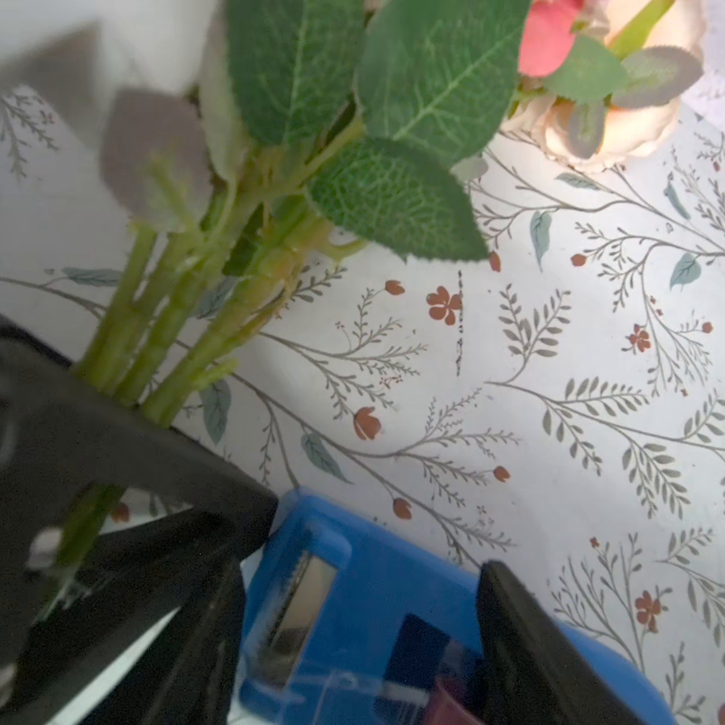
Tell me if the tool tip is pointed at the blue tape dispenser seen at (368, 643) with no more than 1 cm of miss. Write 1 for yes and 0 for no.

0

